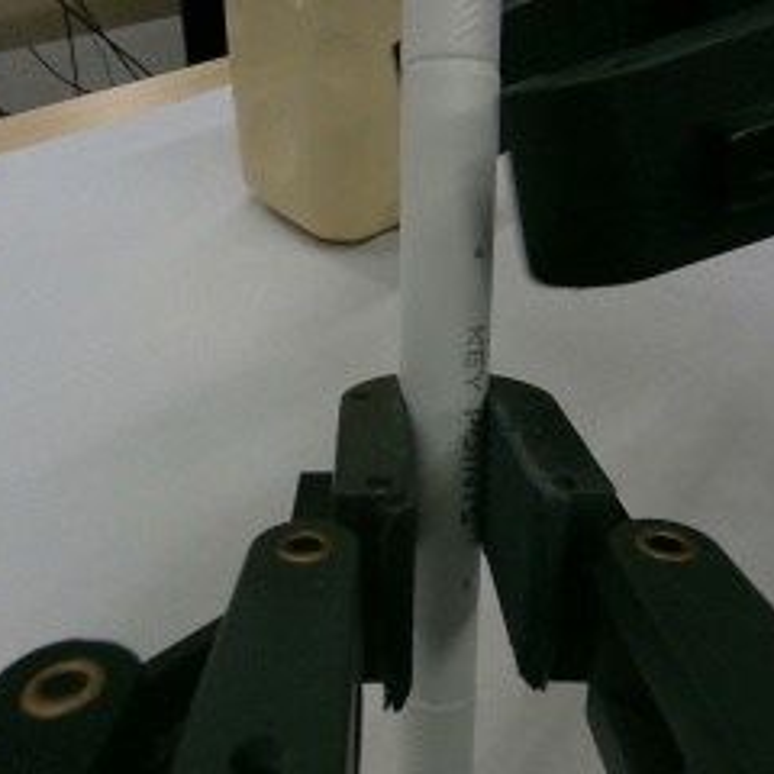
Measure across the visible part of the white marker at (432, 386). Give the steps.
Physical size ≈ 1.1 cm
Opposite edges: (401, 386), (485, 387)
Apparent size = √((485 − 401)² + (387 − 386)²) = 84 px
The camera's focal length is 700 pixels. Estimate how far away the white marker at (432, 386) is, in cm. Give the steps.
Depth = focal length × physical size ÷ apparent size = 700 × 1.1 ÷ 84 = 9.2 cm
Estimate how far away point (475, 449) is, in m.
0.090
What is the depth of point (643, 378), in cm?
26.6
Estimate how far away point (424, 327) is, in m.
0.086
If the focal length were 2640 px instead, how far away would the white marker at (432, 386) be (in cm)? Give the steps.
Depth = focal length × physical size ÷ apparent size = 2640 × 1.1 ÷ 84 = 34.6 cm
